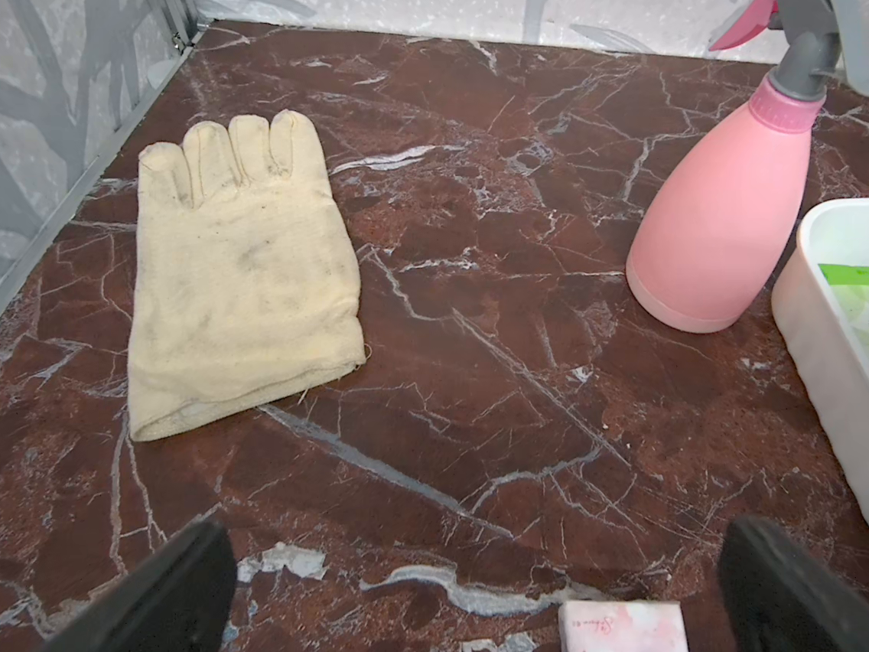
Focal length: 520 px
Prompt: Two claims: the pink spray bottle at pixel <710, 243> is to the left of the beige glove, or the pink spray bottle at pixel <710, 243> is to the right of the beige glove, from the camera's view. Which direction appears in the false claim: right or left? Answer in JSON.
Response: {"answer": "left"}

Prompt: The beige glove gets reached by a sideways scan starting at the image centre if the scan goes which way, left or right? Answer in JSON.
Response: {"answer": "left"}

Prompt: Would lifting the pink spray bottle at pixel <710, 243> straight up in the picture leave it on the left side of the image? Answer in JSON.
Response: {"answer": "no"}

